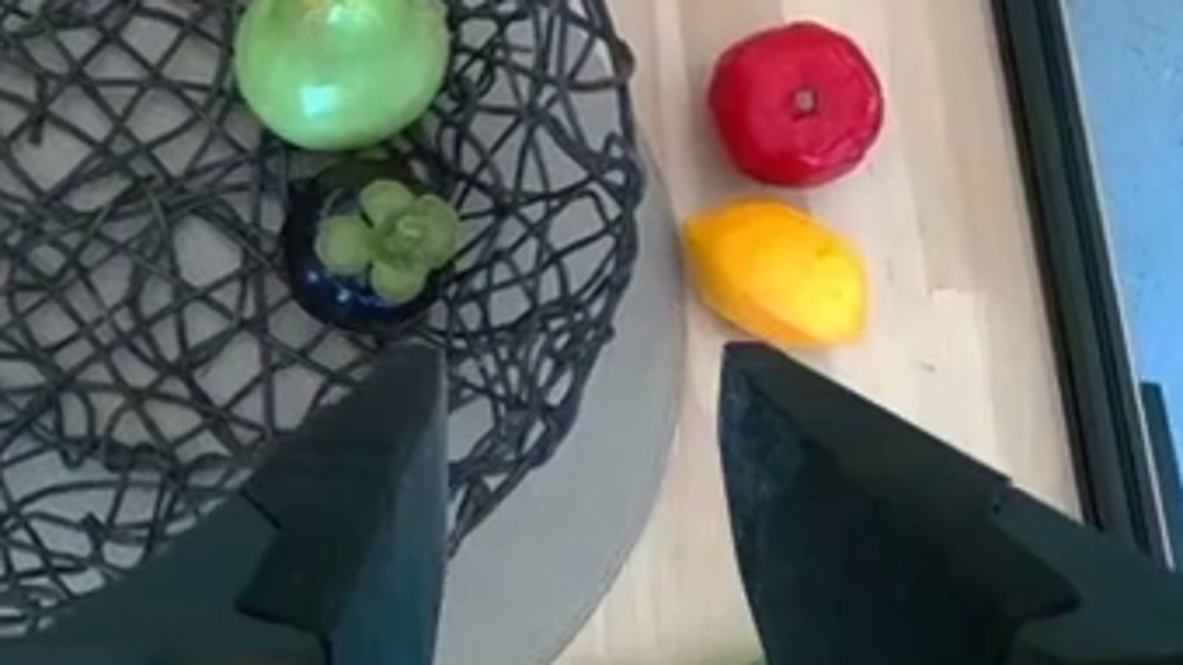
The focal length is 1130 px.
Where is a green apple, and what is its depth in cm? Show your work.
Location: (342, 26)
Edge pixels: (238, 50), (447, 50)
Size in the image = 447 - 238 = 209 px
Actual size ≈ 7.5 cm
Depth = focal length * actual size / size in the image = 1130 * 7.5 / 209 = 40.6 cm
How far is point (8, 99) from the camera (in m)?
0.454
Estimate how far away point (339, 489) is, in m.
0.075
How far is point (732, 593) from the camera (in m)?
0.452
